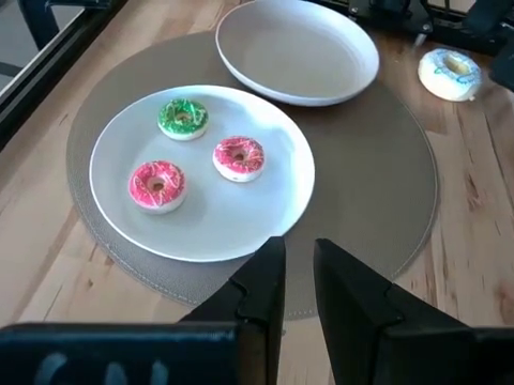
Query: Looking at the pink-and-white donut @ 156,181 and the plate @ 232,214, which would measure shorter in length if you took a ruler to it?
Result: the pink-and-white donut
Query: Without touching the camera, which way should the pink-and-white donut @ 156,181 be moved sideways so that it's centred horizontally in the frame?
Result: right
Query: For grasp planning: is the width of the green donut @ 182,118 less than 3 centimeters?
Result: no
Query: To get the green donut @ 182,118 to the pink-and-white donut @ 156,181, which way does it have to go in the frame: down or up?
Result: down
